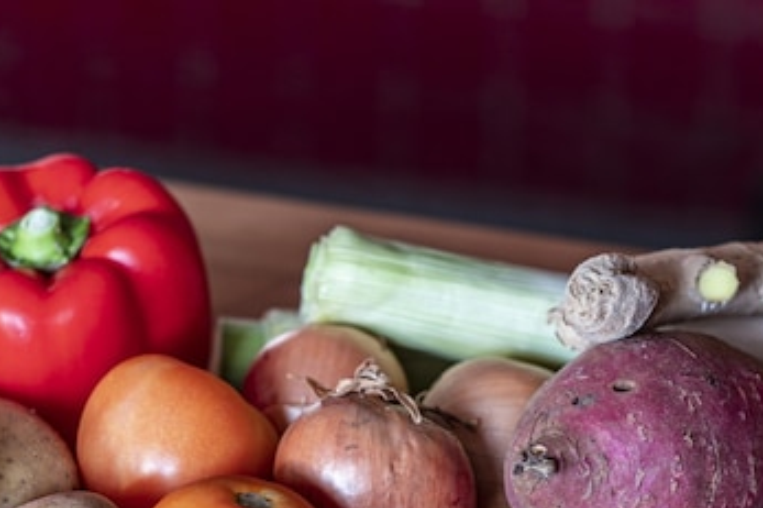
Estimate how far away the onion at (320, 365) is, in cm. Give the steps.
Endpoints: (244, 396), (391, 351)
Physical size ≈ 5.3 cm
Apparent size = √((391 - 244)² + (396 - 351)²) = 154 px
Focal length ≈ 3030 px
Distance = focal length × physical size / apparent size = 3030 × 5.3 / 154 = 104.3 cm
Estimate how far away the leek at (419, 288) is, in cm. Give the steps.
Endpoints: (300, 292), (575, 352)
Physical size ≈ 10.1 cm
Apparent size = √((575 - 300)² + (352 - 292)²) = 281 px
Distance = focal length × physical size / apparent size = 3030 × 10.1 / 281 = 108.9 cm
